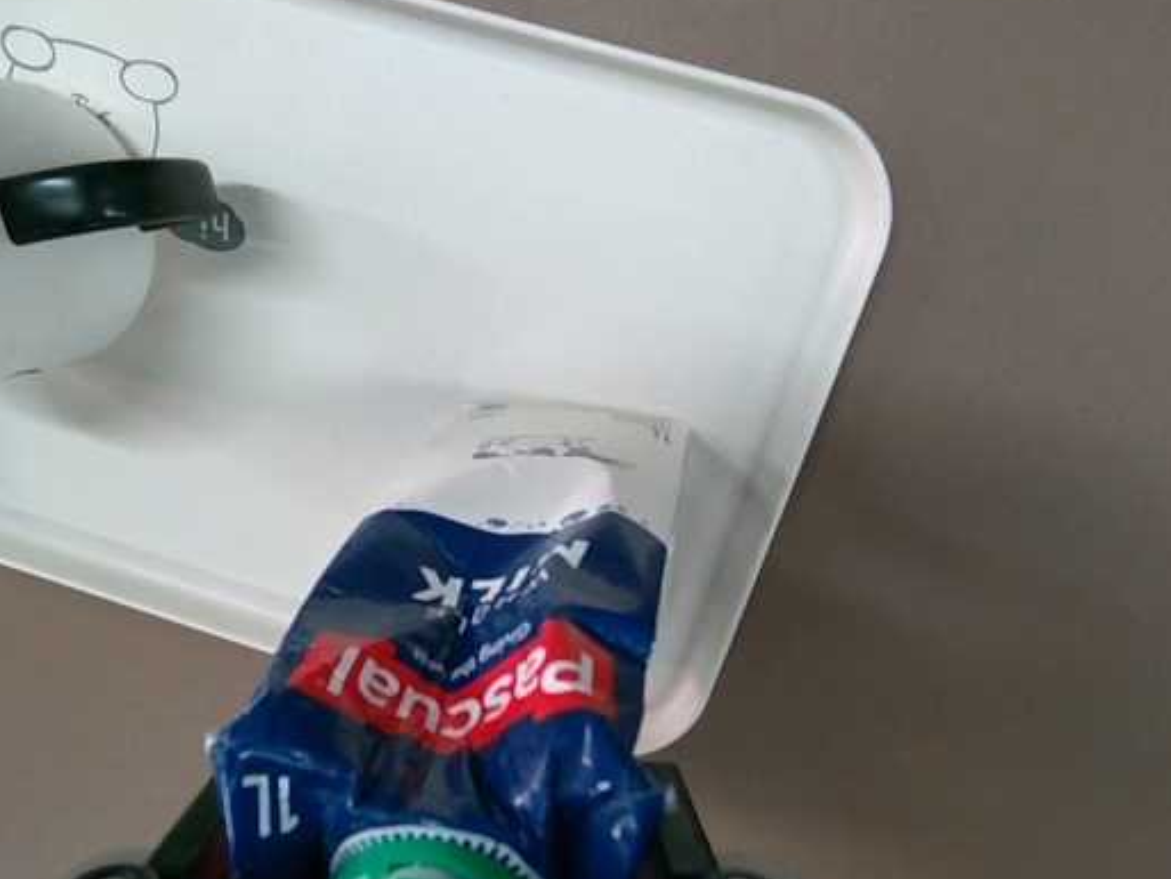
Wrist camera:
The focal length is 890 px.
> Relative to the black handle, is steering to the left a move toward or away from it?
toward
> Suppose a sheet of paper hides the photo's left half. Would most of the black handle be hidden?
yes
